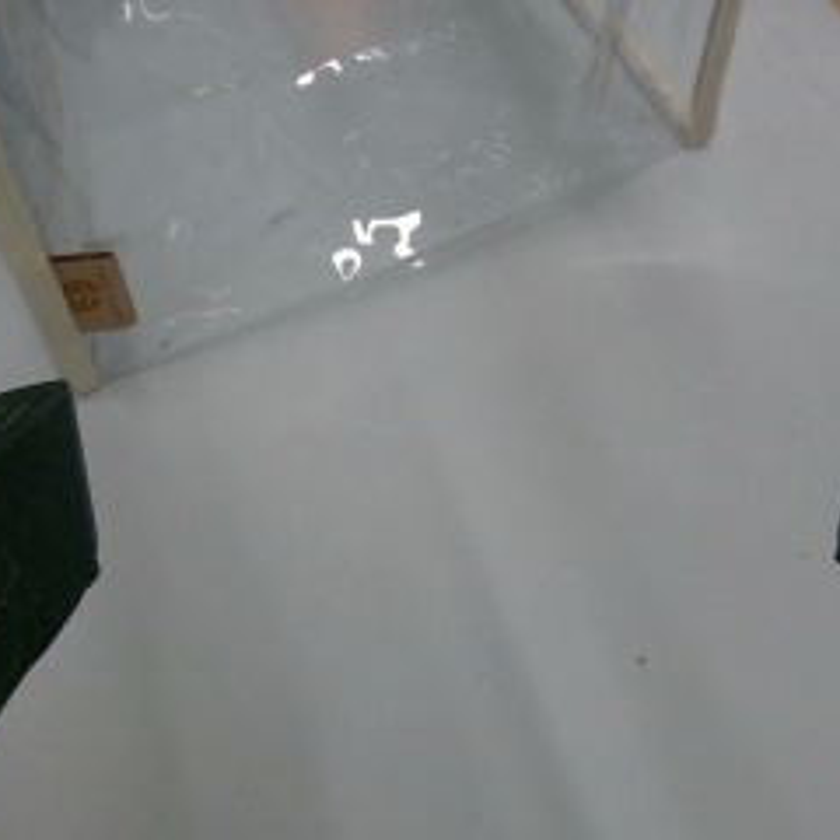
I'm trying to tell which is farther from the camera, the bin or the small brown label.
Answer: I think the bin.
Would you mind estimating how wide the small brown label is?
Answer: Around 1.8 centimeters across.
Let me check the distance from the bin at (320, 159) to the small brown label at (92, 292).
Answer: approx 11.1 centimeters
